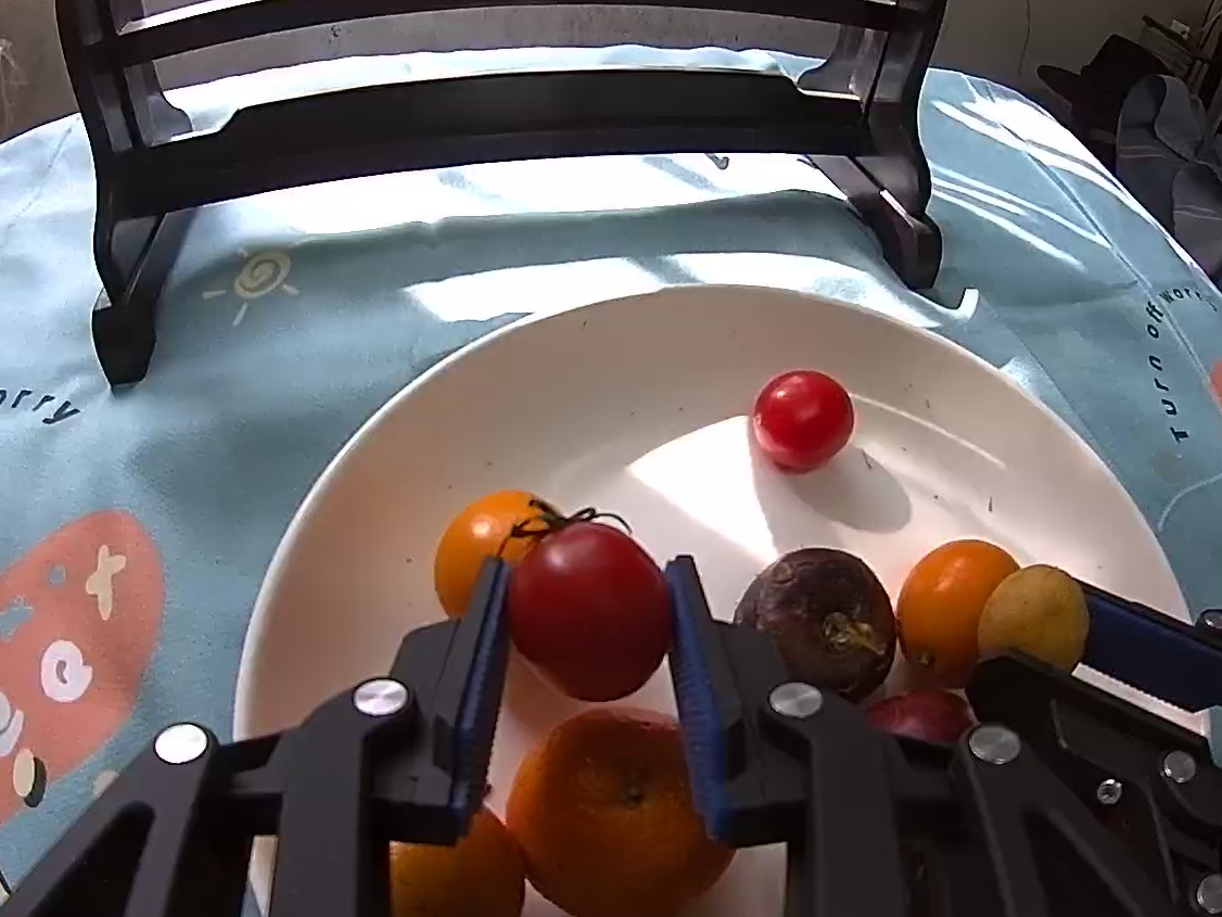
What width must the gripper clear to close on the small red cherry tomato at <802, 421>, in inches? Roughly 1.2 inches
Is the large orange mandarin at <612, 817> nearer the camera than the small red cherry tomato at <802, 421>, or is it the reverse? The large orange mandarin
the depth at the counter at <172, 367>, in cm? Roughly 20.9 centimeters
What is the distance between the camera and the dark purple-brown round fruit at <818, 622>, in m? Roughly 0.141 meters
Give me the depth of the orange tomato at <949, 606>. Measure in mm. Roughly 136 millimeters
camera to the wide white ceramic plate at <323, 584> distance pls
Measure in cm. Roughly 14.1 centimeters
